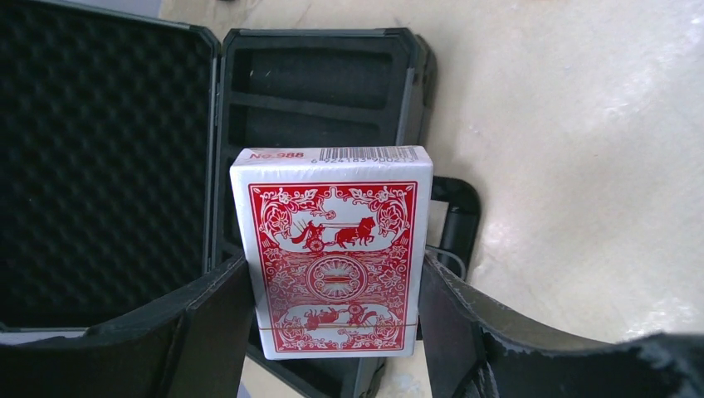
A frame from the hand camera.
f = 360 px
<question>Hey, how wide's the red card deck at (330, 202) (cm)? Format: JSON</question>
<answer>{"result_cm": 6.2}</answer>
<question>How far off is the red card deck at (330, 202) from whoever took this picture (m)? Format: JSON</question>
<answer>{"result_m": 0.116}</answer>
